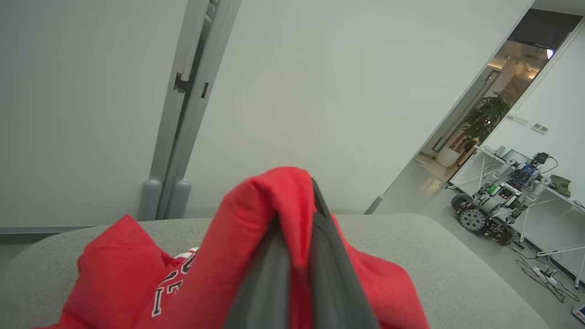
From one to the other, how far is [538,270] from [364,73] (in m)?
2.972

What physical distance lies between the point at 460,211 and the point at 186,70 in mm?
2802

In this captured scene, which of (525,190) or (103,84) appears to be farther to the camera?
(525,190)

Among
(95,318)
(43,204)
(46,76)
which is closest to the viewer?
(95,318)

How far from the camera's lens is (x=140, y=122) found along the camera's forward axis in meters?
0.456

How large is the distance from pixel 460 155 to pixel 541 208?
1574 millimetres

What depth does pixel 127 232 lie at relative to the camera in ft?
0.644

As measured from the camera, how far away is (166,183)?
0.564m

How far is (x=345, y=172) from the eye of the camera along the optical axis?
908 millimetres

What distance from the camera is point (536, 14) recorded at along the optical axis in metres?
2.865

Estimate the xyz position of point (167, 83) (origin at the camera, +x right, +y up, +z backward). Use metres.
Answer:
(-0.248, 0.159, -0.439)

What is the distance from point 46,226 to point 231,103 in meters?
0.514

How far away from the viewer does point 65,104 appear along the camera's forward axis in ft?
1.244

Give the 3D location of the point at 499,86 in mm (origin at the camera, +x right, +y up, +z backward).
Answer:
(3491, 1309, -3649)

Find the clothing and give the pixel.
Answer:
(256, 214)

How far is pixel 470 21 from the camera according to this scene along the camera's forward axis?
27.89 inches

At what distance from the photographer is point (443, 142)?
167.65 inches

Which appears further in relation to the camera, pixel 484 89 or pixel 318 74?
pixel 484 89
